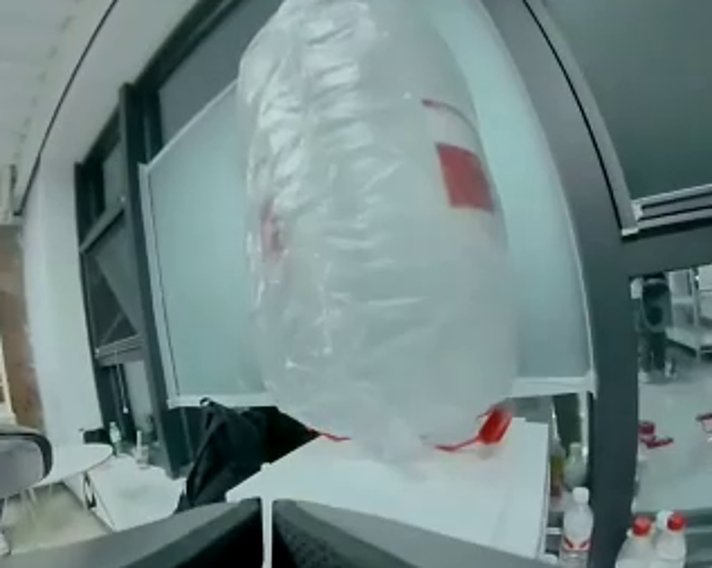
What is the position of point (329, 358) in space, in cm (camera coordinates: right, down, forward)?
(-2.1, 6.0, 27.4)

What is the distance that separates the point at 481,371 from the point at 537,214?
0.653 meters

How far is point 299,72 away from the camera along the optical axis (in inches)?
12.31

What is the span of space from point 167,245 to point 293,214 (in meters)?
1.557

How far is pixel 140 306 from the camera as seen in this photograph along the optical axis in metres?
1.543

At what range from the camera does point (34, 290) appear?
2.100 metres

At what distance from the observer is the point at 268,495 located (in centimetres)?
32.0

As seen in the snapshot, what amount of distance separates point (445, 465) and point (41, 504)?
3.299 meters

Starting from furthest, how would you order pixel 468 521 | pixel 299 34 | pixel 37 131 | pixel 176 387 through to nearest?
pixel 37 131 > pixel 176 387 > pixel 299 34 > pixel 468 521

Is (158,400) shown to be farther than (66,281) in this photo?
No

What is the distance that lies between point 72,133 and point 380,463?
115.34 inches

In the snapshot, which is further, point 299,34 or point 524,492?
point 299,34

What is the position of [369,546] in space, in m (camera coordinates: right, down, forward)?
(0.006, 0.061, 0.067)

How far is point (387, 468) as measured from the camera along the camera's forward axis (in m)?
0.340

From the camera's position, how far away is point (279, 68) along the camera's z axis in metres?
0.325

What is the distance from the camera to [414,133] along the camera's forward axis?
29.4 cm

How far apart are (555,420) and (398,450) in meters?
0.906

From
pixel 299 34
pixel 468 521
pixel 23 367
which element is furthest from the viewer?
pixel 23 367

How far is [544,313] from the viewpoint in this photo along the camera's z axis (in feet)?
2.614

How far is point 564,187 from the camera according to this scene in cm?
70.4

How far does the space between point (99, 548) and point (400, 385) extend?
0.768ft

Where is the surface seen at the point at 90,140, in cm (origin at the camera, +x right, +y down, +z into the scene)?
(-193.3, -119.2, 202.8)

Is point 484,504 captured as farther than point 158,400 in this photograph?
No
